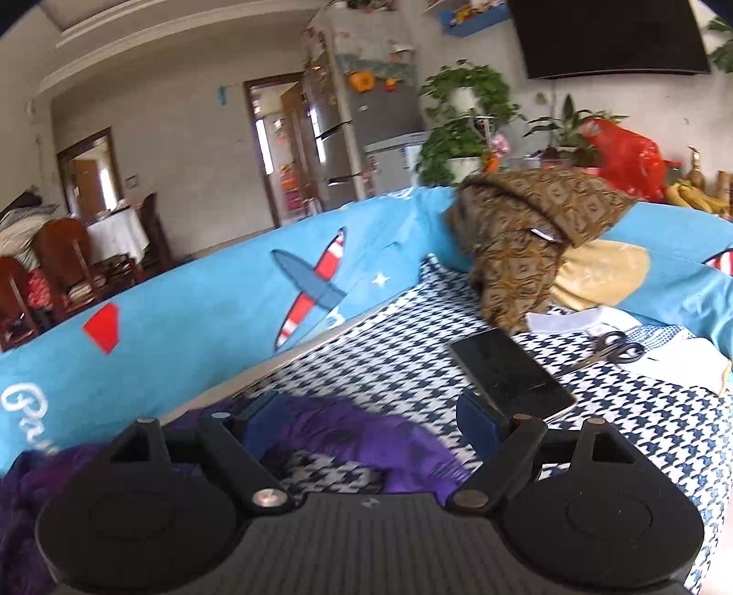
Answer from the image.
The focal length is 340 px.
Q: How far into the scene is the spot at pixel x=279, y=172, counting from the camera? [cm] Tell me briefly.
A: Roughly 412.2 centimeters.
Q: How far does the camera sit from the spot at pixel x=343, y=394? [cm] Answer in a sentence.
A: I'd estimate 37.4 centimeters.
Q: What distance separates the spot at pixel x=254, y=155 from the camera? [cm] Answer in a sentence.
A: I'd say 353.8 centimeters.
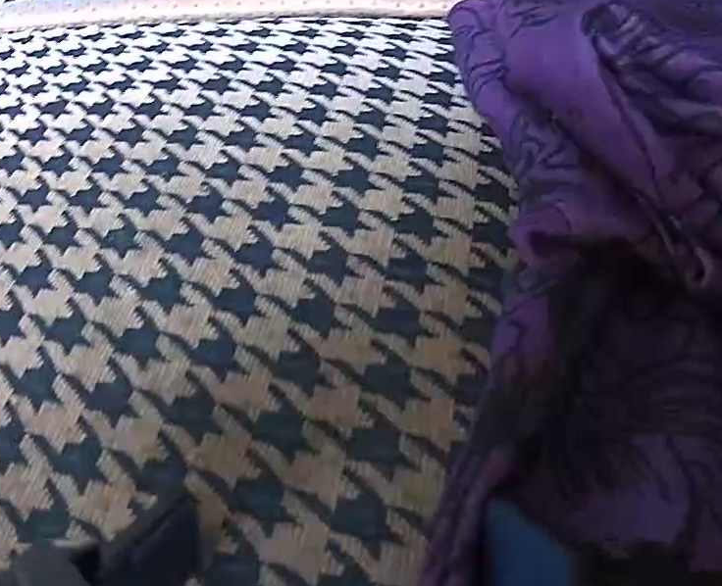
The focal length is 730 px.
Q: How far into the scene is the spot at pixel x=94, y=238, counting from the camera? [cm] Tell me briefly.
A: Roughly 24.3 centimeters.
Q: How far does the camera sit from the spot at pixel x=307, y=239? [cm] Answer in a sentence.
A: I'd estimate 24.0 centimeters.
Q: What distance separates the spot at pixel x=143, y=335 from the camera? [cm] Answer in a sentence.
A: I'd say 20.8 centimeters.
